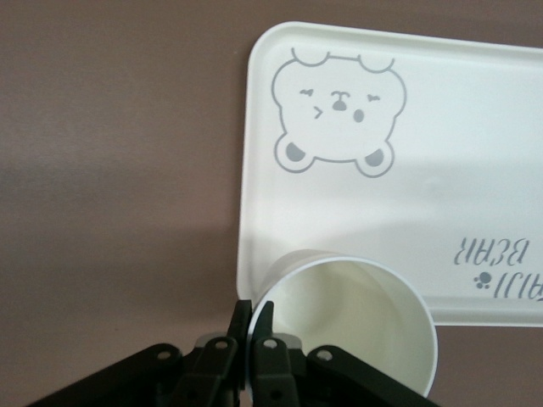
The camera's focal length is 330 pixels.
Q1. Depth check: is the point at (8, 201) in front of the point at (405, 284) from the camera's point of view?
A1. No.

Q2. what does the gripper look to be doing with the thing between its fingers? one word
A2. grasping

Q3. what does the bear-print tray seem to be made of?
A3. looks like white plastic

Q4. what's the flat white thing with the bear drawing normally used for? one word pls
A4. serving

